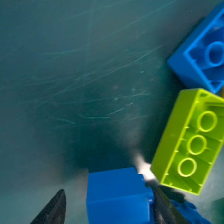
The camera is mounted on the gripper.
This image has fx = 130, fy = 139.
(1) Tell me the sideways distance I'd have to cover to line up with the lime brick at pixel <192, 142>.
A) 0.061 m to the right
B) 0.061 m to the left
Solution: A) 0.061 m to the right
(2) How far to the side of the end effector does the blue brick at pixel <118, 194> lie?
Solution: 0.006 m to the right.
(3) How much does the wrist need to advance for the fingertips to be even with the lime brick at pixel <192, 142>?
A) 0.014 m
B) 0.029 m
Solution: A) 0.014 m
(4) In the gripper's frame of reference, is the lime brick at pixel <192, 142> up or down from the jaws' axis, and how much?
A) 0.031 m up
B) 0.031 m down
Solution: A) 0.031 m up
